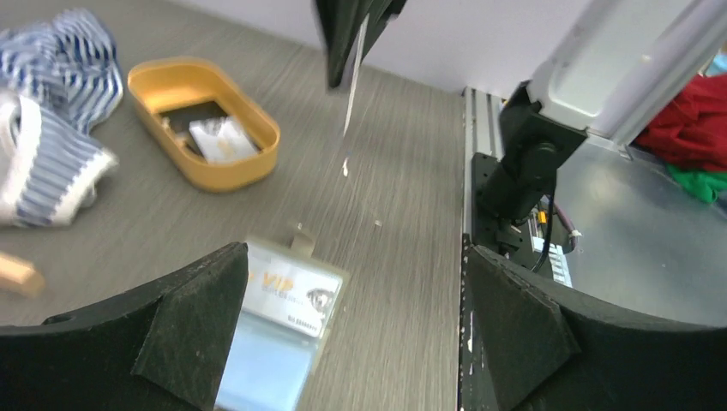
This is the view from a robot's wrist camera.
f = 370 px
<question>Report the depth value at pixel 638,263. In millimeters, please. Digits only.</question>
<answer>470</answer>
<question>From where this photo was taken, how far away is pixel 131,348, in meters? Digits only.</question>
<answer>0.073</answer>
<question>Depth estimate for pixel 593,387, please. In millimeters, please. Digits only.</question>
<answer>69</answer>
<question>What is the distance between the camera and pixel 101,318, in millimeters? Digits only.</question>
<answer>73</answer>
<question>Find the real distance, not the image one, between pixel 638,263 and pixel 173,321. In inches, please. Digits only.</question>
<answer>21.8</answer>
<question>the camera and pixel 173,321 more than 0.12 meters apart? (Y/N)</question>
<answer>N</answer>
